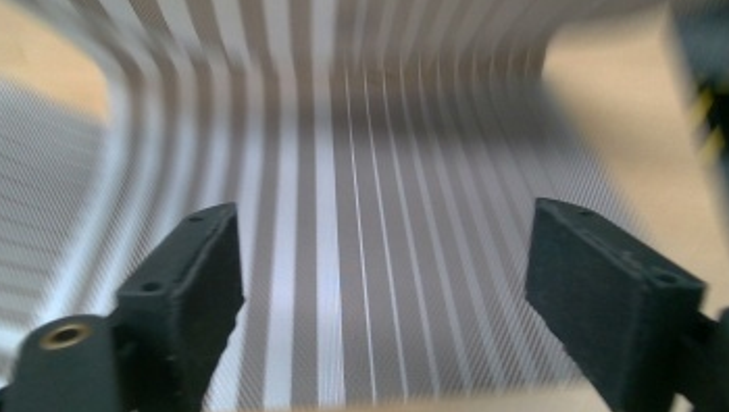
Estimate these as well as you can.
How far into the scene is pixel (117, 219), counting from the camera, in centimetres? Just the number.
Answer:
25
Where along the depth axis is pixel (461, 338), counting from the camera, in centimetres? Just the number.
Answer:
20
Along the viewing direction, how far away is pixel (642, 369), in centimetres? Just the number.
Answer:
7
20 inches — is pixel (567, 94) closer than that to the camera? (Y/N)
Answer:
Y
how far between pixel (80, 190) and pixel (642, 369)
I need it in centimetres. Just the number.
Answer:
30
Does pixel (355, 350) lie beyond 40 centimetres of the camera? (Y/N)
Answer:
N
